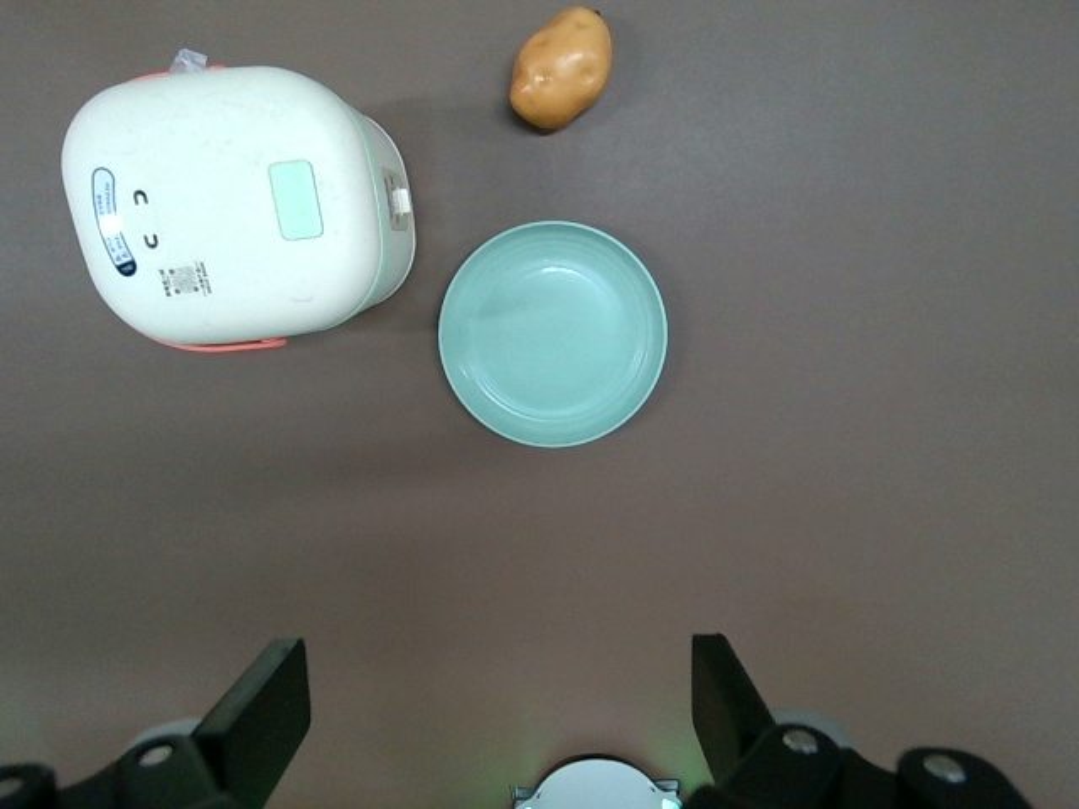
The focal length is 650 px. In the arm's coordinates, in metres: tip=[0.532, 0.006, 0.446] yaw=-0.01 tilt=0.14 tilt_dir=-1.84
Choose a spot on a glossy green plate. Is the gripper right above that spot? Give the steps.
Glossy green plate: pixel (552, 324)
Spot straight below the gripper: (555, 334)
Offset right in the image ~ -0.002 m
Offset up in the image ~ 0.009 m
Image right, in the arm's axes = (cos(yaw), sin(yaw)) = (cos(-0.01), sin(-0.01)) = (1.000, -0.010)
Image up, in the arm's axes = (-sin(yaw), cos(yaw)) = (0.010, 1.000)
Move = offset right * image right + offset up * image up = -0.002 * (1.000, -0.010) + 0.009 * (0.010, 1.000) = (-0.002, 0.009) m
New position = tip + move = (0.532, 0.006) + (-0.002, 0.009) = (0.530, 0.015) m
Length of the move = sqrt((-0.002)**2 + 0.009**2) = 0.009 m
Lined up (within 0.02 m)? 0.009 < 0.02, so yes
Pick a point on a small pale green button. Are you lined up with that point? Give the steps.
Small pale green button: pixel (290, 177)
Spot straight below the gripper: (555, 334)
Offset right in the image ~ -0.148 m
Offset up in the image ~ 0.125 m
Image right, in the arm's axes = (cos(yaw), sin(yaw)) = (cos(-0.01), sin(-0.01)) = (1.000, -0.010)
Image up, in the arm's axes = (-sin(yaw), cos(yaw)) = (0.010, 1.000)
Move = offset right * image right + offset up * image up = -0.148 * (1.000, -0.010) + 0.125 * (0.010, 1.000) = (-0.147, 0.126) m
New position = tip + move = (0.532, 0.006) + (-0.147, 0.126) = (0.385, 0.132) m
Length of the move = sqrt((-0.147)**2 + 0.126**2) = 0.194 m
Lined up (within 0.02 m)? 0.194 >= 0.02, so no
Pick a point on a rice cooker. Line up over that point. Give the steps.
Rice cooker: pixel (241, 206)
Spot straight below the gripper: (555, 334)
Offset right in the image ~ -0.179 m
Offset up in the image ~ 0.109 m
Image right, in the arm's axes = (cos(yaw), sin(yaw)) = (cos(-0.01), sin(-0.01)) = (1.000, -0.010)
Image up, in the arm's axes = (-sin(yaw), cos(yaw)) = (0.010, 1.000)
Move = offset right * image right + offset up * image up = -0.179 * (1.000, -0.010) + 0.109 * (0.010, 1.000) = (-0.178, 0.111) m
New position = tip + move = (0.532, 0.006) + (-0.178, 0.111) = (0.354, 0.117) m
Length of the move = sqrt((-0.178)**2 + 0.111**2) = 0.210 m
Lined up before the move (within 0.02 m)? 0.210 >= 0.02, so no
